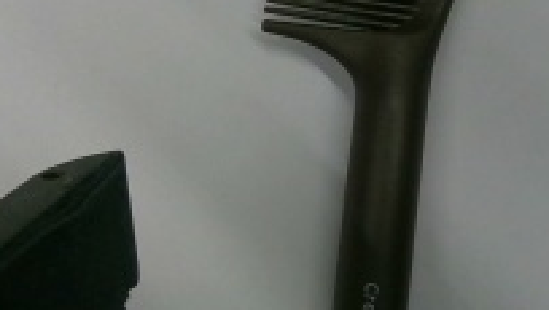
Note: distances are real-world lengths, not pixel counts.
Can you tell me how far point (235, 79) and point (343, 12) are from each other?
0.107ft

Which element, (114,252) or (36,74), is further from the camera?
(36,74)

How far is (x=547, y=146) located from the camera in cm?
15.4

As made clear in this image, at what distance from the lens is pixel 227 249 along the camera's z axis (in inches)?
6.05

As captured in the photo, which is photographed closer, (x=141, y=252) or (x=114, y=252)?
(x=114, y=252)

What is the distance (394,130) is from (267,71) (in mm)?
38

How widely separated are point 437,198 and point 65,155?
9.5 centimetres

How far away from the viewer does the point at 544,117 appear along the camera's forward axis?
154 millimetres

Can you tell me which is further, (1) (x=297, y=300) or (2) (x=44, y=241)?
(1) (x=297, y=300)

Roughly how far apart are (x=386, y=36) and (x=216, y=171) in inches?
2.15

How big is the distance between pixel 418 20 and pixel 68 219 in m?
0.100

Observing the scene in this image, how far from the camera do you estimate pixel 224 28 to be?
0.154 meters

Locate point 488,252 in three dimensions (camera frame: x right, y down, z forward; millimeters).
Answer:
(58, 27, 154)

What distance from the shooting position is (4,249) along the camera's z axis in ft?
0.215

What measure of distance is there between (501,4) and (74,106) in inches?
4.55

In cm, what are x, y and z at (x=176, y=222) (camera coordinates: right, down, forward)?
(-2.4, 1.7, 15.4)

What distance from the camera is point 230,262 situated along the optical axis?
15.4 centimetres

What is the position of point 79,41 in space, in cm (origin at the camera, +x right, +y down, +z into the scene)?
(-4.7, -2.8, 15.4)

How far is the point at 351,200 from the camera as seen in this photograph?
14.0 centimetres

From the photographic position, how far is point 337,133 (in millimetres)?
154

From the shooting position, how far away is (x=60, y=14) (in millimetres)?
154
